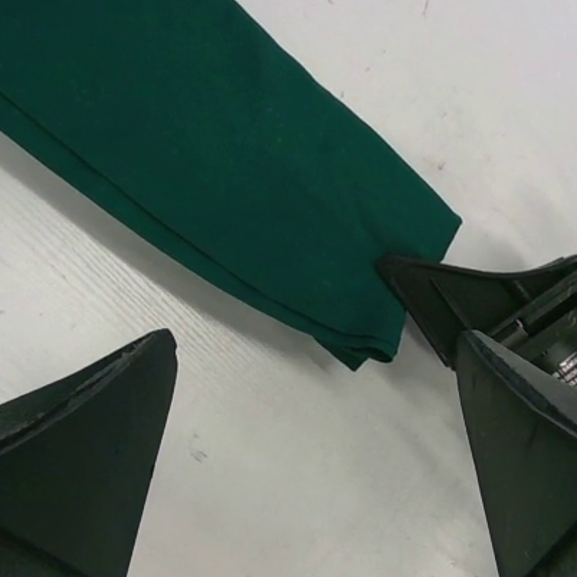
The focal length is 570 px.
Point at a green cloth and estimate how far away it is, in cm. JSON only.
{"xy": [82, 35], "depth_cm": 32.4}
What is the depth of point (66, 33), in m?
0.321
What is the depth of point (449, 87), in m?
0.456
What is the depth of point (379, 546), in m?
0.390
